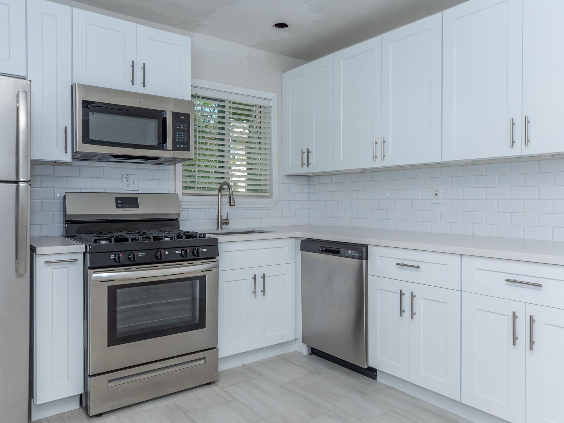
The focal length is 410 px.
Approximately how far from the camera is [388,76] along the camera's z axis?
2.87m

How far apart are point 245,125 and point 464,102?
6.23 ft

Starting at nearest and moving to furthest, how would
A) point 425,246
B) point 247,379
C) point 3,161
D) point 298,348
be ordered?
point 3,161, point 425,246, point 247,379, point 298,348

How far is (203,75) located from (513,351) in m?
2.89

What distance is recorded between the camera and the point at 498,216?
262cm

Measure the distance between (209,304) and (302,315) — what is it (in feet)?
2.73

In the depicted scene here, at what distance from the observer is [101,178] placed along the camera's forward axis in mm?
2869

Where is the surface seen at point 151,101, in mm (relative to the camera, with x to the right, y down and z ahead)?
(-865, -730, 2699)

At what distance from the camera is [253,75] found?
12.1 feet

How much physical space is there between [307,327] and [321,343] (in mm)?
172

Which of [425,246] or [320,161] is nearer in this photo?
[425,246]

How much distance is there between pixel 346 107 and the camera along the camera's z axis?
3.19m

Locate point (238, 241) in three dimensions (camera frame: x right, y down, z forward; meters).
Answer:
(-0.31, 0.21, 2.86)

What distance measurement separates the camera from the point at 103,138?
2.54 m

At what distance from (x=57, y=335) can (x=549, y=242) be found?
2.76 meters

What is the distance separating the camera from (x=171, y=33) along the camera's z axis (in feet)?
9.29

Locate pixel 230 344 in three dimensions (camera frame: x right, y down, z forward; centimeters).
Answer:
(-36, 93, 283)

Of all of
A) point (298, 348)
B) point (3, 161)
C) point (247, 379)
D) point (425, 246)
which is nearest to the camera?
point (3, 161)

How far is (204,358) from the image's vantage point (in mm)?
2597

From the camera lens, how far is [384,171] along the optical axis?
3319 mm

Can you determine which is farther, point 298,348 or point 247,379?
point 298,348

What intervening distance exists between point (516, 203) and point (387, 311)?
1.04 metres

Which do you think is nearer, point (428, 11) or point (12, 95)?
point (12, 95)
